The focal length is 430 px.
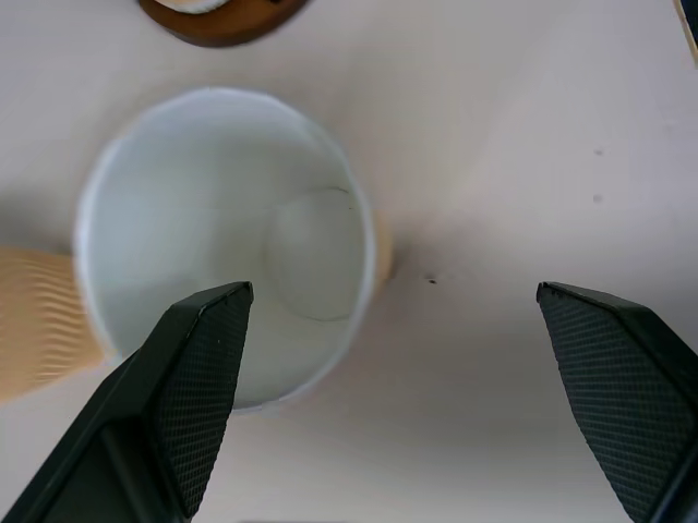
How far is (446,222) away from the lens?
17.4 centimetres

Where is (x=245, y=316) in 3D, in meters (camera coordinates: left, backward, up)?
(0.024, -0.100, -0.012)

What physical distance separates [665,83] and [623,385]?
134mm

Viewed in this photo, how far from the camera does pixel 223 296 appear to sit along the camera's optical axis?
0.285 ft

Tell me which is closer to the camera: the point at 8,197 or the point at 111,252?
the point at 111,252

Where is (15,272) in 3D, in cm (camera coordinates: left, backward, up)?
(11.9, -15.2, -0.3)

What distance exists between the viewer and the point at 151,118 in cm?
10.3

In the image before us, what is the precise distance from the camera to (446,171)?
17.3cm

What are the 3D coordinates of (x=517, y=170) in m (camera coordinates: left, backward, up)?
(-0.065, -0.166, 0.036)

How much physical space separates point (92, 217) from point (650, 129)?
0.604 ft

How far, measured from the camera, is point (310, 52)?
186 mm

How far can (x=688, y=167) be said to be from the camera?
151 mm

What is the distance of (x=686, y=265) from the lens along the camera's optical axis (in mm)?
152

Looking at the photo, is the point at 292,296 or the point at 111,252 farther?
the point at 292,296

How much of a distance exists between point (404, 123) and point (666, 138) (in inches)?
3.76

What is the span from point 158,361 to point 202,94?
6.7 cm

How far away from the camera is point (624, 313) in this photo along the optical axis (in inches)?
3.00

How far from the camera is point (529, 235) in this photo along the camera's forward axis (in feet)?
0.54

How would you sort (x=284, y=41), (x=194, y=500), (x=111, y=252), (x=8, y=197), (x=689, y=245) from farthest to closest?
1. (x=8, y=197)
2. (x=284, y=41)
3. (x=689, y=245)
4. (x=111, y=252)
5. (x=194, y=500)

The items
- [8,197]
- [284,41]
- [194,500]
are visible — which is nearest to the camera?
[194,500]

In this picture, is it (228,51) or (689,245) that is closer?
(689,245)

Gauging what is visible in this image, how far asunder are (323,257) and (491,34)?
0.11 m

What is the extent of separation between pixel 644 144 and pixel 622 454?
127 mm
